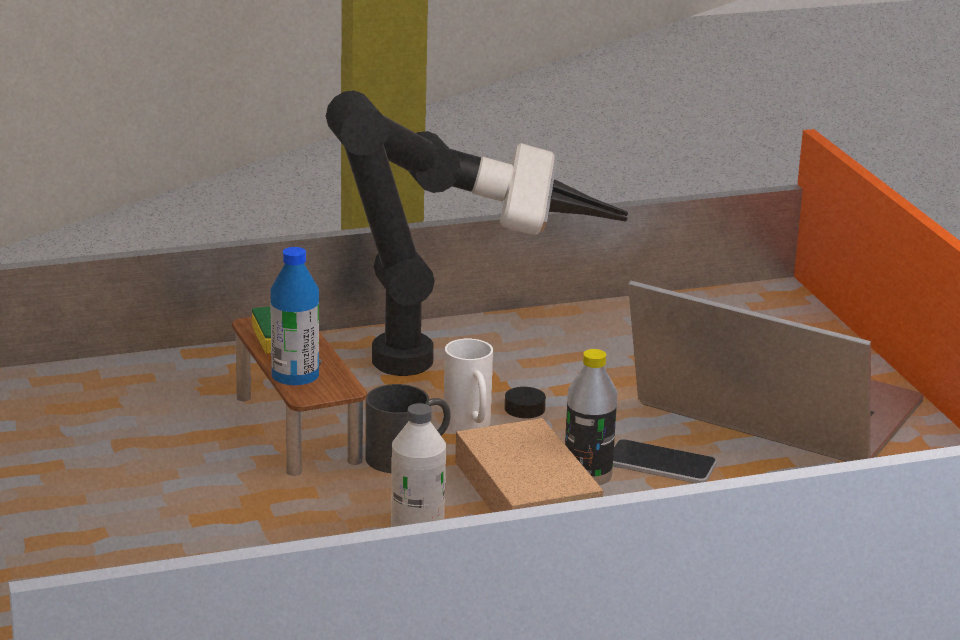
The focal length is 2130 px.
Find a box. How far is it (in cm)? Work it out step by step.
Location: (522, 466)
Endpoints: (463, 473), (574, 457)
Size in the image = √((574 − 463)² + (473 − 457)²) = 112 px
Physical size ≈ 15.2 cm
Depth = focal length × physical size / size in the image = 2130 × 15.2 / 112 = 289.1 cm
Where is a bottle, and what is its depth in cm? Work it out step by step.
Location: (294, 322)
Endpoints: (294, 247), (294, 384)
Size in the image = 384 − 247 = 137 px
Physical size ≈ 18.7 cm
Depth = focal length × physical size / size in the image = 2130 × 18.7 / 137 = 290.7 cm
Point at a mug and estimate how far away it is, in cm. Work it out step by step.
Location: (468, 383)
Endpoints: (468, 339), (468, 429)
Size in the image = 429 − 339 = 90 px
Physical size ≈ 12.6 cm
Depth = focal length × physical size / size in the image = 2130 × 12.6 / 90 = 298.2 cm
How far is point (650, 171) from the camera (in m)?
6.321
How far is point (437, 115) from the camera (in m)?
6.702
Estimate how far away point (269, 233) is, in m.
5.820
